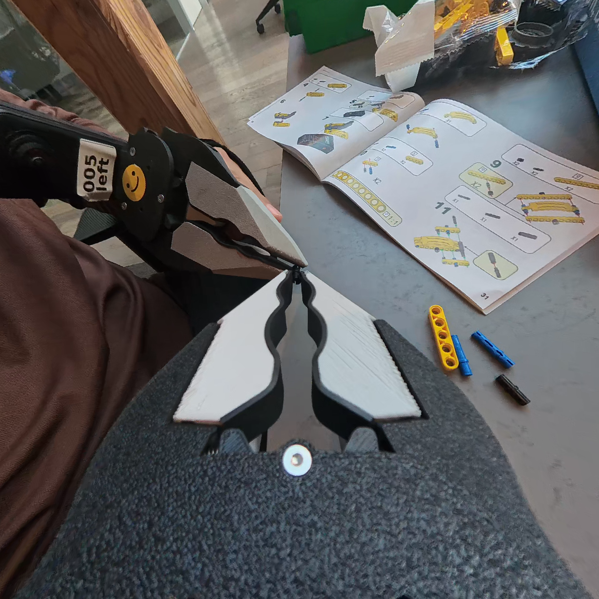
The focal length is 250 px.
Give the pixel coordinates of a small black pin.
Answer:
[295, 271]

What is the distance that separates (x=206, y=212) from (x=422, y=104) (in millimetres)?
241

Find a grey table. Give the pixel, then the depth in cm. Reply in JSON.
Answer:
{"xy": [372, 265], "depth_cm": 19.4}

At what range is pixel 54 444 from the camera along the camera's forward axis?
0.190 m

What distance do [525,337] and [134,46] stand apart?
884mm

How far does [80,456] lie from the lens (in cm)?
20.1

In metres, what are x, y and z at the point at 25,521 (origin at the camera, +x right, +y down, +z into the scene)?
(-0.192, 0.156, 0.176)

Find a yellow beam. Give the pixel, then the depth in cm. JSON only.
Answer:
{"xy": [442, 337], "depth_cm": 15.6}

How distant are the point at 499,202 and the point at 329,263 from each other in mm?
128

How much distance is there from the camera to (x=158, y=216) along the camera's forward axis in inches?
7.15

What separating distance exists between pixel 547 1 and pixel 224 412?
1.226ft

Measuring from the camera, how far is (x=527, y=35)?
0.710 feet

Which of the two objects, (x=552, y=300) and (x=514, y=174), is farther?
(x=514, y=174)

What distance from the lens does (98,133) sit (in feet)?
0.567

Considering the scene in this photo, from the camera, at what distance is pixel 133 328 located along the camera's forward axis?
265 millimetres

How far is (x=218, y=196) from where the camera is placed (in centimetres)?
16.2

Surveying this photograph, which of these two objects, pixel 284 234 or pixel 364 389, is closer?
pixel 364 389

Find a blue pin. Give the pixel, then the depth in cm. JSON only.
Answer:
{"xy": [460, 355], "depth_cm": 14.5}

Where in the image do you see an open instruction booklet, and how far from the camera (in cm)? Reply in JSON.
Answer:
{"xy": [431, 181], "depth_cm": 20.2}

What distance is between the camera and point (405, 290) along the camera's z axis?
177mm

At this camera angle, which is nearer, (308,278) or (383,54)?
(308,278)

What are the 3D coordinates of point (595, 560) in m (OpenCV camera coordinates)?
(0.122, 0.107, 0.103)
